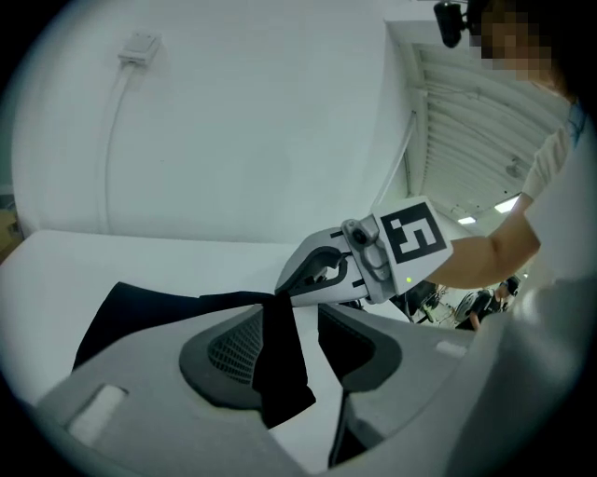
State how much farther from the camera the spot at pixel (392, 158) is than the spot at pixel (260, 274). Around 85.6 cm deeper.
What's the z-distance of the spot at pixel (335, 240) from the camera? Maybe 16.7 cm.
the spot at pixel (225, 123) or the spot at pixel (296, 113) nearer to camera It's the spot at pixel (225, 123).
